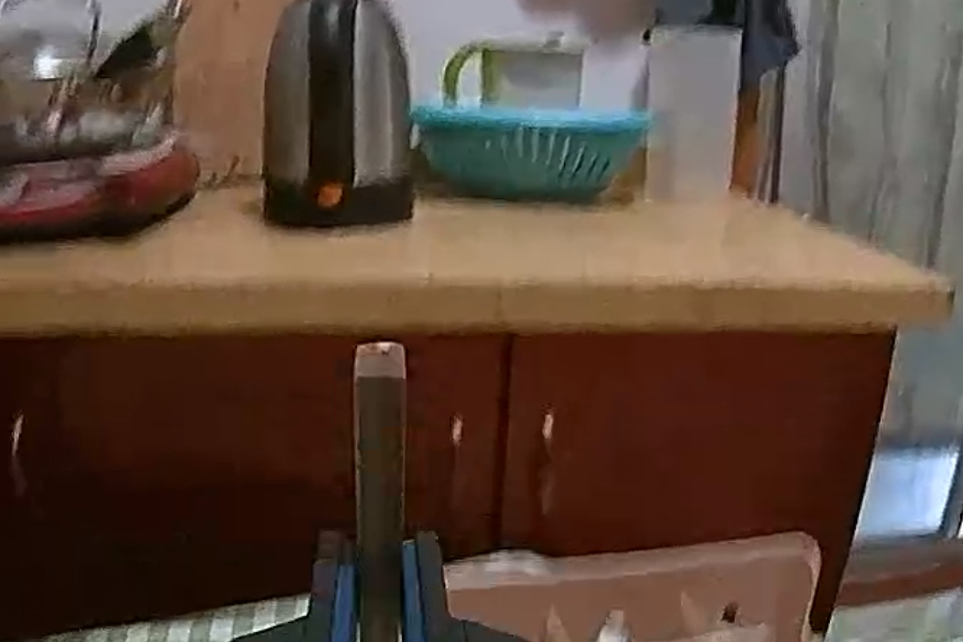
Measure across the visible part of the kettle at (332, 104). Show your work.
True size ≈ 13.7 cm
Endpoints: (265, 104), (408, 104)
Apparent size = 408 − 265 = 143 px
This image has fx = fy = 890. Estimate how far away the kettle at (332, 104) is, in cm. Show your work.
Depth = focal length × true size / apparent size = 890 × 13.7 / 143 = 85.3 cm
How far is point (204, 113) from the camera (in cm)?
112.4
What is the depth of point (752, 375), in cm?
71.5
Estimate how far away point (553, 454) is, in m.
0.729
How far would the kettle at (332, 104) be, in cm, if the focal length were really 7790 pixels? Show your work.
Depth = focal length × true size / apparent size = 7790 × 13.7 / 143 = 746.3 cm
